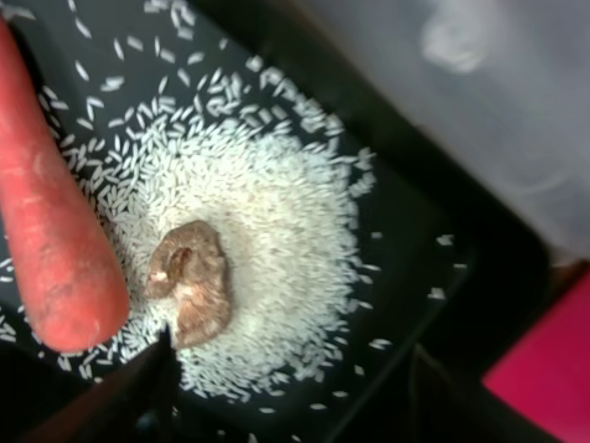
Relative to my fingertips, how far to the side is the black tray near (427, 205)? [cm] No need to be exact. Leave out the unit. Count left as positive. -> -6
Determine the axial distance between the fingertips and the carrot near (72, 287). [cm] No need to be exact. Leave out the unit. -> 4
To get my fingers lined up with the carrot near (72, 287), which way and how far do I move sideways? [cm] No need to be exact. Leave out the unit. Positive means left. -> 8
Moving forward 20 cm along where it's aimed, does the hand stay short of the black tray near (427, 205)? (Y/N) -> N
